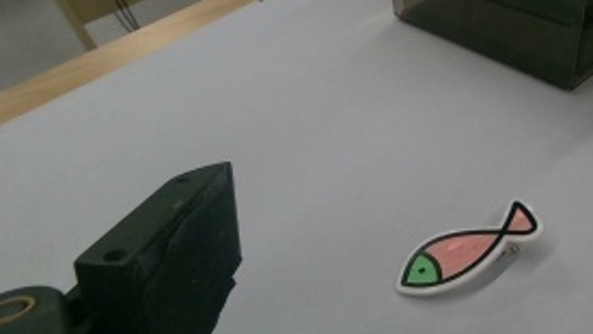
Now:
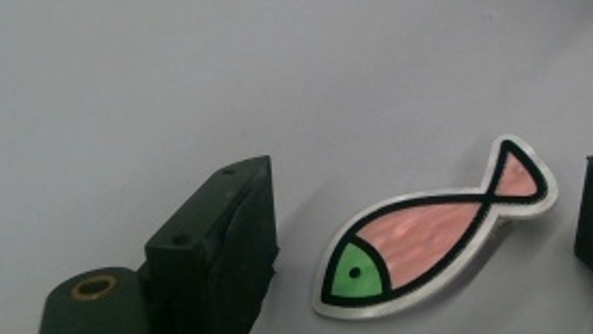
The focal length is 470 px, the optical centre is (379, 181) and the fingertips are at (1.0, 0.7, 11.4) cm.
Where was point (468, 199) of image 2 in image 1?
[491, 232]
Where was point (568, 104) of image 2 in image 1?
[563, 188]
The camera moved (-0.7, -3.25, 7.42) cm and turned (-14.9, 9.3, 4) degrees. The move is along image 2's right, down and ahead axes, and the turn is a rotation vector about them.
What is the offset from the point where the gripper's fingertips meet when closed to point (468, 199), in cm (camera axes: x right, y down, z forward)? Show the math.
Match in image 1: (491, 232)
Lens distortion: small
Without the rotation = (491, 232) rotated by (14.9, -9.3, -4) degrees = (412, 104)
Disparity in y = 104 − 199 = -95 px
Pixels from centre = 104 − 181 = -77 px
Depth = (focal length × move down − pixels from centre × move ahead) ÷ disparity = (470 × (-3.25) − (-77) × 7.42) ÷ (-95) = (-1527.5 − (-571.34)) ÷ (-95) = -956.16 ÷ (-95) = 10.1 cm
Right of the camera = (x − centre x) × depth ÷ focal length = (468 − 379) × 10.1 ÷ 470 = 1.9 cm
Down from the camera = (y − centre y) × depth ÷ focal length = (199 − 181) × 10.1 ÷ 470 = 0.4 cm
From the fingertips = (right, down, depth) − fingertips = (1.9, 0.4, 10.1) − (1.0, 0.7, 11.4) = (0.9, -0.3, -1.3) cm
Would the fingertips close on that exact spot? yes
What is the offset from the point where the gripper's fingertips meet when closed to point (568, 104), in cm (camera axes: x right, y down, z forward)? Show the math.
Match in image 1: (563, 188)
Lens distortion: small
Without the rotation = (563, 188) rotated by (14.9, -9.3, -4) degrees = (480, 56)
Disparity in x = 480 − 568 = -88 px
Pixels from centre = 480 − 379 = 101 px
Depth = (focal length × move right − pixels from centre × move ahead) ÷ disparity = (470 × (-0.7) − 101 × 7.42) ÷ (-88) = (-329 − 749.42) ÷ (-88) = -1078.42 ÷ (-88) = 12.3 cm
Right of the camera = (x − centre x) × depth ÷ focal length = (568 − 379) × 12.3 ÷ 470 = 4.9 cm
Down from the camera = (y − centre y) × depth ÷ focal length = (104 − 181) × 12.3 ÷ 470 = -2.0 cm
From the fingertips = (right, down, depth) − fingertips = (4.9, -2.0, 12.3) − (1.0, 0.7, 11.4) = (3.9, -2.7, 0.9) cm
Would the fingertips close on that exact spot? no
